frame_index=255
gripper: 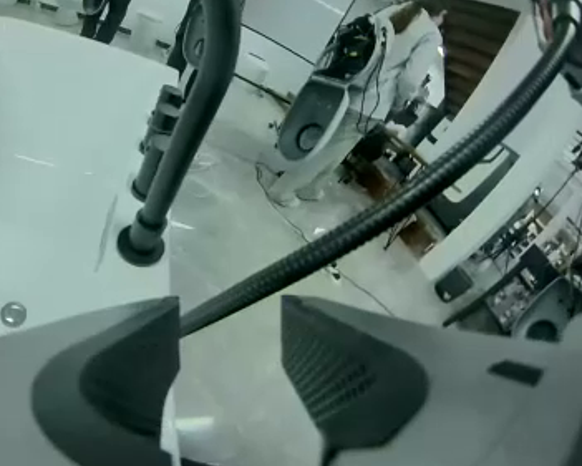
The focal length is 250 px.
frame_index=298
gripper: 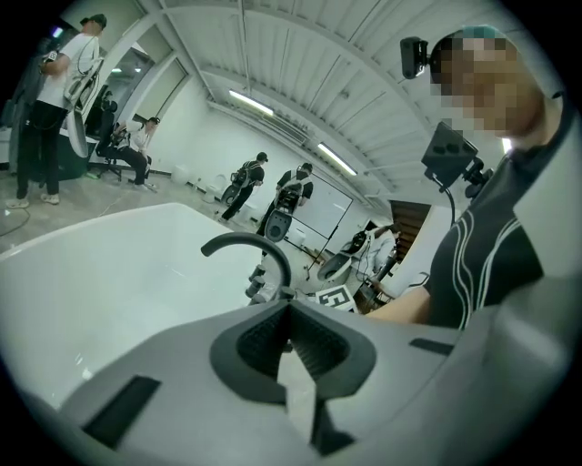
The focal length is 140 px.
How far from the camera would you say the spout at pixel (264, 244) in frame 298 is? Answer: 24.9 centimeters
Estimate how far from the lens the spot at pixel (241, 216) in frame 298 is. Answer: 328.3 centimeters
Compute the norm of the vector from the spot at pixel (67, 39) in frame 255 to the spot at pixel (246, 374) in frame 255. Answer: 124.8 centimeters
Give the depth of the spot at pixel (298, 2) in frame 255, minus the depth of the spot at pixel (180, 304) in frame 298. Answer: 89.6 centimeters
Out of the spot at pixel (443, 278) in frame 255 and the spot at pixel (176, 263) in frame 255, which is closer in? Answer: The spot at pixel (176, 263) in frame 255
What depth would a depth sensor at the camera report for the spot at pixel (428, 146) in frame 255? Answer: 313.0 centimeters
